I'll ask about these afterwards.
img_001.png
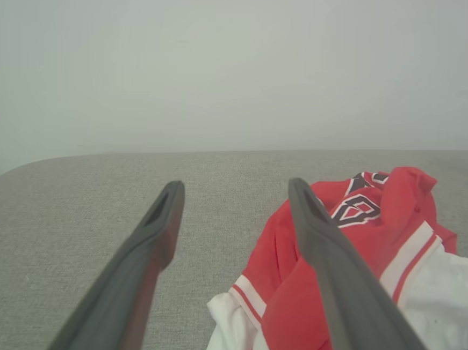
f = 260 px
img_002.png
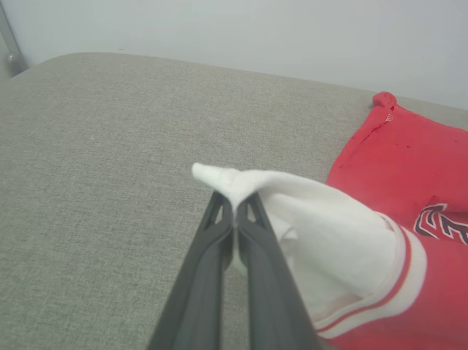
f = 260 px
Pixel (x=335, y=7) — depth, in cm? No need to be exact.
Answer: Pixel (x=335, y=7) has a depth from the camera of 52 cm.
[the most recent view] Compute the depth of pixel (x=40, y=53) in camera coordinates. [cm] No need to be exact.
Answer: The camera is separated from pixel (x=40, y=53) by 68 cm.
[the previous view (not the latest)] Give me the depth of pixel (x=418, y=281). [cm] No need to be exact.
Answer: The camera is separated from pixel (x=418, y=281) by 18 cm.
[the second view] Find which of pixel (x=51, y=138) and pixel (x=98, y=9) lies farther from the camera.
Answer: From the camera's viewpoint, the farther of pixel (x=51, y=138) and pixel (x=98, y=9) is pixel (x=98, y=9).
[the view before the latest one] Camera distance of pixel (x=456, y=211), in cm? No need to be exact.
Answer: Relative to the camera, pixel (x=456, y=211) sits at a depth of 30 cm.
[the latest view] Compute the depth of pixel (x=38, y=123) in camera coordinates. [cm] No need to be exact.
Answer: Seen from the camera, pixel (x=38, y=123) lies at a depth of 28 cm.
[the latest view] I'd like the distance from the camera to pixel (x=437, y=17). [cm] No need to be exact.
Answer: Along the camera's viewing axis, pixel (x=437, y=17) is 50 cm out.
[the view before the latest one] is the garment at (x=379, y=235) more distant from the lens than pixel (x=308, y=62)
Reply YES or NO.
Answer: NO
